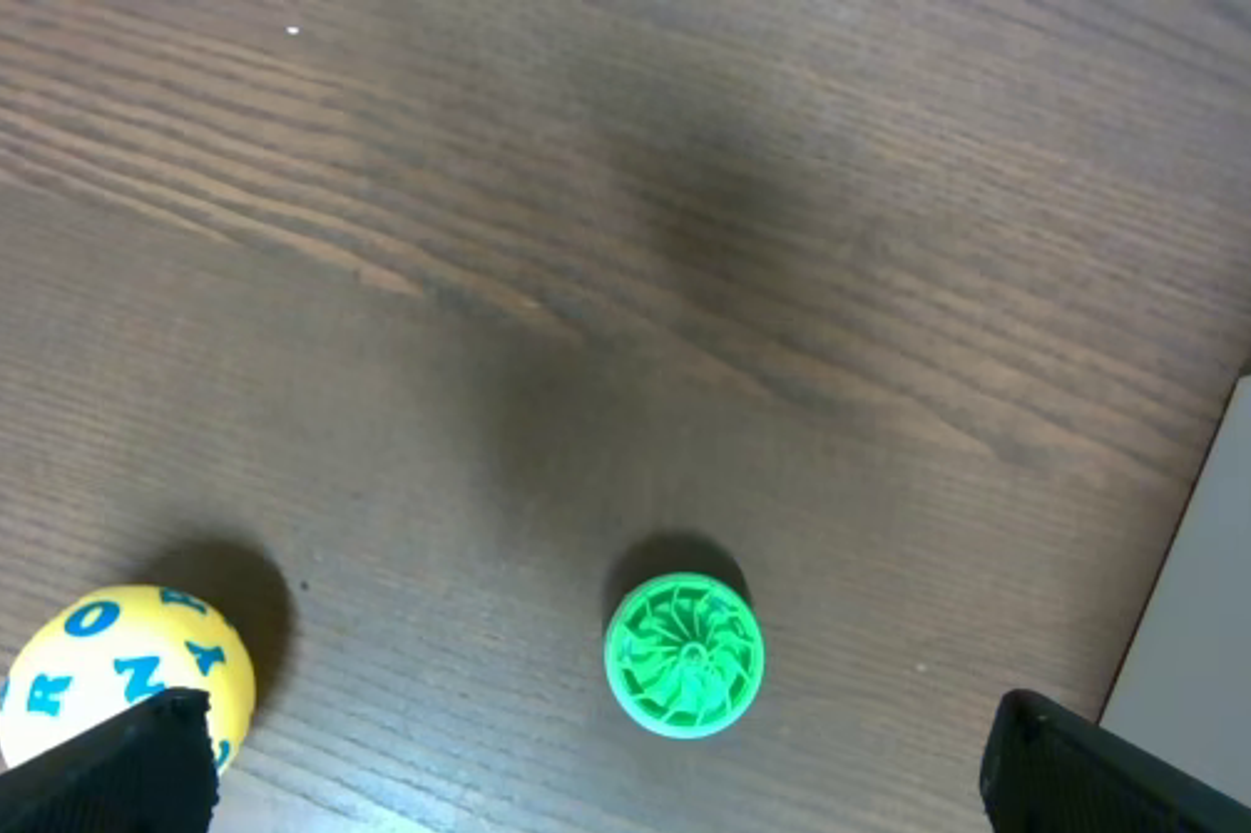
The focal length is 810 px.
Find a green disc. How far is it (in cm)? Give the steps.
Location: (685, 645)
Opposite edges: (683, 573), (683, 737)
Apparent span = 737 - 573 = 164 px
Physical span ≈ 5.2 cm
Depth = focal length * physical span / apparent span = 810 * 5.2 / 164 = 25.7 cm
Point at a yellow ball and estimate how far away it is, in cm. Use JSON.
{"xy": [138, 642], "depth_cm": 21.9}
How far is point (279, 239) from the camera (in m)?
0.303
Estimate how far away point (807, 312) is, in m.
0.311
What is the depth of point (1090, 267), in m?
0.322
